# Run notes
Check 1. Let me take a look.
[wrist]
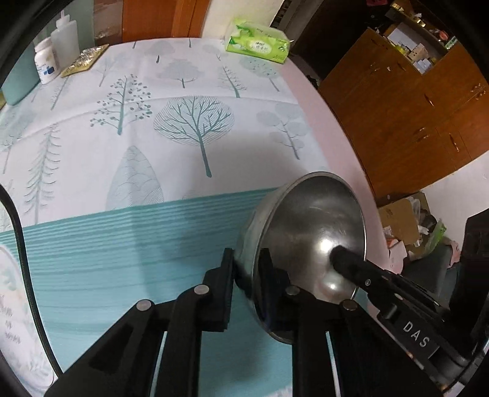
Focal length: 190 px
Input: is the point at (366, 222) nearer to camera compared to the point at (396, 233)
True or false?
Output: True.
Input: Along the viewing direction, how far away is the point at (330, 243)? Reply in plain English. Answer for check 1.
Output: Looking through the camera, the point at (330, 243) is about 14.6 cm away.
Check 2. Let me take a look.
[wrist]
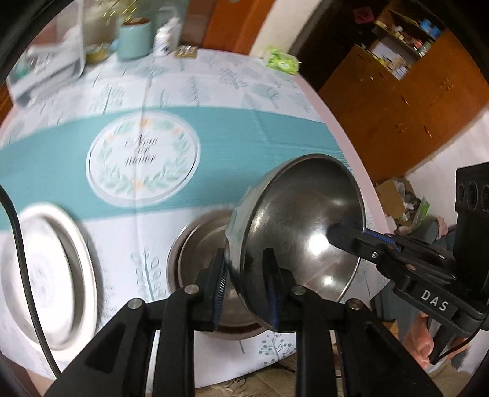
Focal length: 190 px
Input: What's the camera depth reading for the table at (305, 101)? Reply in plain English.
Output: Looking through the camera, the table at (305, 101) is about 52.8 cm away.
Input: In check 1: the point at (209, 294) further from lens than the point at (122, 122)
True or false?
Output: False.
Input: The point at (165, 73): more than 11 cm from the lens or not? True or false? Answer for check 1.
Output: True.
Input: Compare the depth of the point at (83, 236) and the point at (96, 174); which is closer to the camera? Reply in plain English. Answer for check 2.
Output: In the depth comparison of the point at (83, 236) and the point at (96, 174), the closer one is the point at (83, 236).
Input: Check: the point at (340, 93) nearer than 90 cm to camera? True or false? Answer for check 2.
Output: False.
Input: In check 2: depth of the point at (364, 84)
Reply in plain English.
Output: From the lens, the point at (364, 84) is about 130.2 cm away.
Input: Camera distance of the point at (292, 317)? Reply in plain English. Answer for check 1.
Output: The distance from the camera to the point at (292, 317) is 6.6 cm.
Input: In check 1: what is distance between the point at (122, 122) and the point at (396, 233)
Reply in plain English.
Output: The Euclidean distance from the point at (122, 122) to the point at (396, 233) measures 151.3 cm.
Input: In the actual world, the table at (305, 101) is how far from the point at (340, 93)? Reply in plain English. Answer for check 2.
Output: Going straight from the table at (305, 101) to the point at (340, 93) covers 165.0 cm.
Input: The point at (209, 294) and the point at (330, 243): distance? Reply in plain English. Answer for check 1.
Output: The direct distance between the point at (209, 294) and the point at (330, 243) works out to 11.4 cm.
